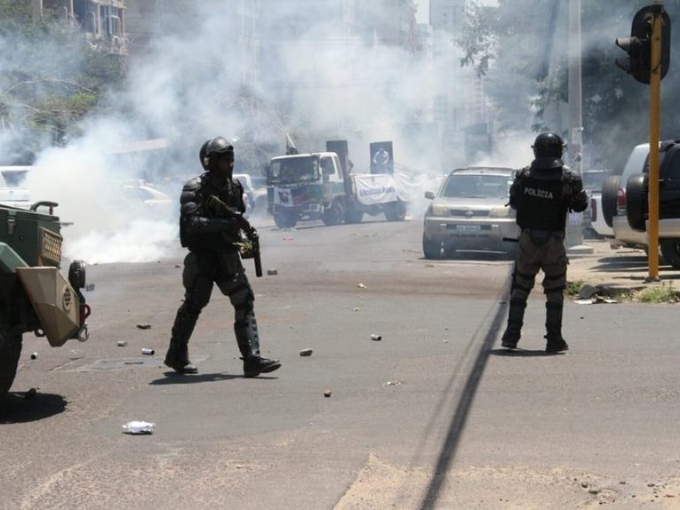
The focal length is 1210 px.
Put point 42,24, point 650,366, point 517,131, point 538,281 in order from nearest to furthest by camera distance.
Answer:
point 650,366
point 538,281
point 42,24
point 517,131

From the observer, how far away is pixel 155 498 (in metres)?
5.38

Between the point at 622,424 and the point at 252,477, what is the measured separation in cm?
223

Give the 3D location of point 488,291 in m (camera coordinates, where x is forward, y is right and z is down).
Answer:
(15.24, 1.87, 0.46)

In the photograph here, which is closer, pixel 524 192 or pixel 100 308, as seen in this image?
pixel 524 192

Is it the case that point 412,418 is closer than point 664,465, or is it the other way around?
point 664,465

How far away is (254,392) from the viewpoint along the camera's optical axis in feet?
26.3

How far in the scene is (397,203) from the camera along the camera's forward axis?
40403 millimetres

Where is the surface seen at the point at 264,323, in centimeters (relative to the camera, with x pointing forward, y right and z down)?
(1210, -76, 69)

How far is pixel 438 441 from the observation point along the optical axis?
20.9ft

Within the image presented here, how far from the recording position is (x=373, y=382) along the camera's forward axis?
8.28m

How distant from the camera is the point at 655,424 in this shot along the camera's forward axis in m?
6.74

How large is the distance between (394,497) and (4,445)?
7.69ft

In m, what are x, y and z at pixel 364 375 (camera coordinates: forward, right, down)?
(8.60, 0.18, 0.86)

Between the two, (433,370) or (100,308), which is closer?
(433,370)

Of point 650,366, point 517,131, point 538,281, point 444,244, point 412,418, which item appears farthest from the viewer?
point 517,131

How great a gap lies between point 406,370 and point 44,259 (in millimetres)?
2736

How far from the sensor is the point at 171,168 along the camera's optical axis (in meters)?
40.5

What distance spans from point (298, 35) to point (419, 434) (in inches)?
1833

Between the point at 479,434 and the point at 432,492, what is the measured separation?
1.15 metres

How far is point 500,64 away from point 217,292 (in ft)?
115

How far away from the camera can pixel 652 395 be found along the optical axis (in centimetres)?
753

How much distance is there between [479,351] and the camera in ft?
31.5
